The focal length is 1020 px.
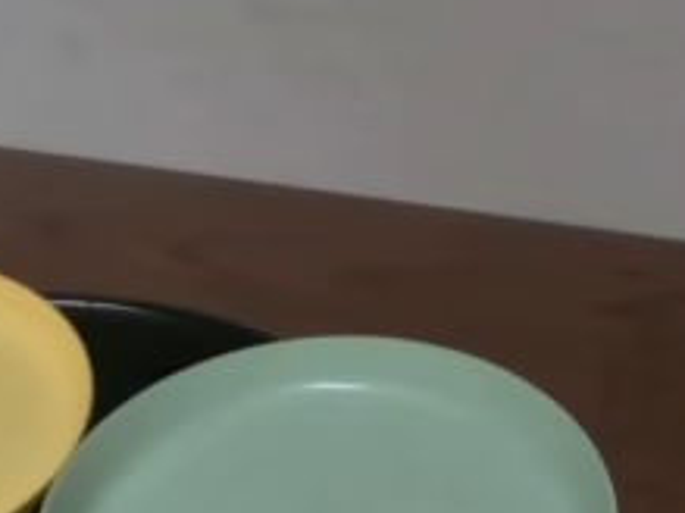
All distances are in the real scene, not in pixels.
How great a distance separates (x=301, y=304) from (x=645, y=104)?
0.21m

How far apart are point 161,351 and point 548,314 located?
19.5 centimetres

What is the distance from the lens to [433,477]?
36.3 centimetres

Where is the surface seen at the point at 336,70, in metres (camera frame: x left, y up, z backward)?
(0.006, 0.107, -0.598)

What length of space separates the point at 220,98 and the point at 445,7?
144 mm

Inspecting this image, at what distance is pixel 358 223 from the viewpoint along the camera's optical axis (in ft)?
1.97

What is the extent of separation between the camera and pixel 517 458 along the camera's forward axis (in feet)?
1.19

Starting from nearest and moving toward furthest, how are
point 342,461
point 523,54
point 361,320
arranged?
point 342,461
point 361,320
point 523,54

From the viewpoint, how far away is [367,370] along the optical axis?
405 mm

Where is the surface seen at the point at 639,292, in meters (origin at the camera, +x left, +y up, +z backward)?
(-0.147, -0.019, -0.546)

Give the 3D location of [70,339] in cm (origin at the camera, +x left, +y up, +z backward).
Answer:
(11.3, -3.4, -40.8)

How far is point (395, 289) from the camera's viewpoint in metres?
0.53

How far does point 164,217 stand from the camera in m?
0.59

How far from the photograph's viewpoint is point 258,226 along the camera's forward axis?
1.929 feet

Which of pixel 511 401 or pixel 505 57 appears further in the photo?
pixel 505 57

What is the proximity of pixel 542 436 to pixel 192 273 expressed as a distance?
0.23 metres

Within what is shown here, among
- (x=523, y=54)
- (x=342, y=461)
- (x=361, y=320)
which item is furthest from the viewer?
(x=523, y=54)

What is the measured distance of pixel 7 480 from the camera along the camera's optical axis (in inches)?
13.83

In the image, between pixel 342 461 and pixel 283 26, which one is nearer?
pixel 342 461

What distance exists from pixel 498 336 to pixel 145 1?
11.47 inches

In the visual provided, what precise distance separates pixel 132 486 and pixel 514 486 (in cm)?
13.2

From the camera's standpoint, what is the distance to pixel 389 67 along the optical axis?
1.940ft

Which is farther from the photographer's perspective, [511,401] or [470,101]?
[470,101]
